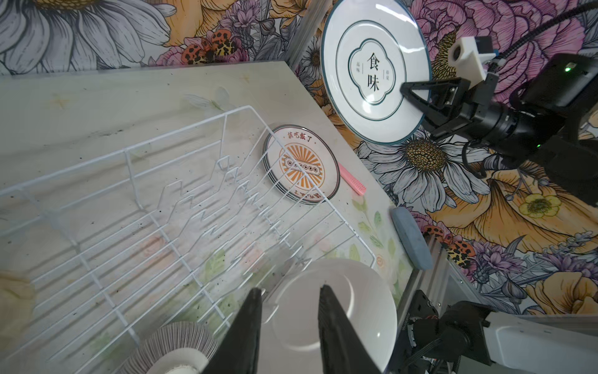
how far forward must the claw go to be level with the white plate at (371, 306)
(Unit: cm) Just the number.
9.2

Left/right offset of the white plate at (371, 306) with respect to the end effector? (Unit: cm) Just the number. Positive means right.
9.4

